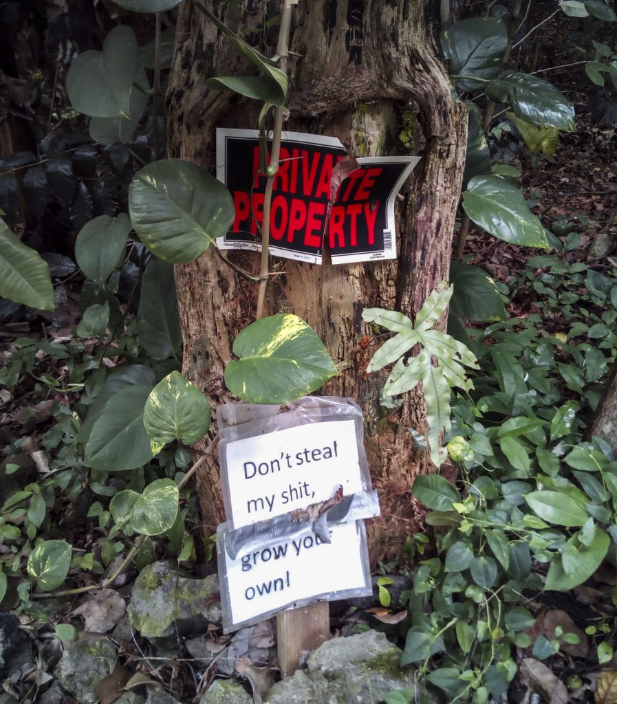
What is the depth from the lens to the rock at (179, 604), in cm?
107.1
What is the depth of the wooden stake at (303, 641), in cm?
100.1
